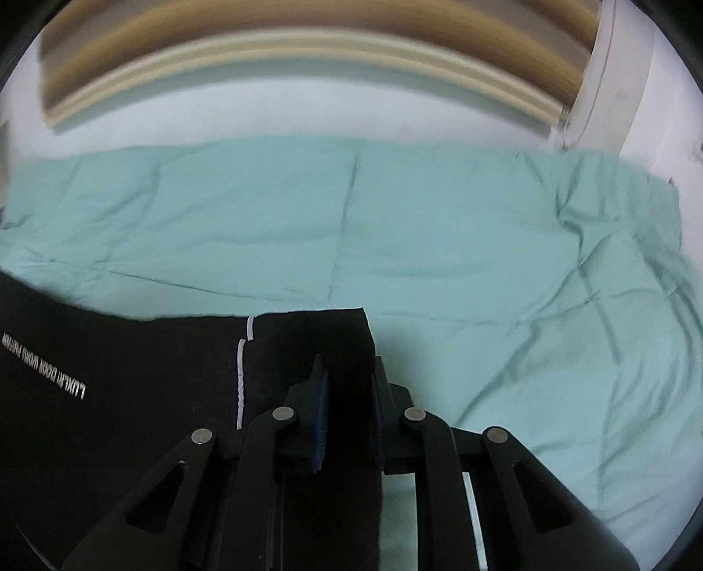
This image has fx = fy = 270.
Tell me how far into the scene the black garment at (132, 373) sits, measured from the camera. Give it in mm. 198
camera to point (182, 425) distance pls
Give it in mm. 180
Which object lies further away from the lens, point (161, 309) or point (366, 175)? point (366, 175)
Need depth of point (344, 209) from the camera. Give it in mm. 304
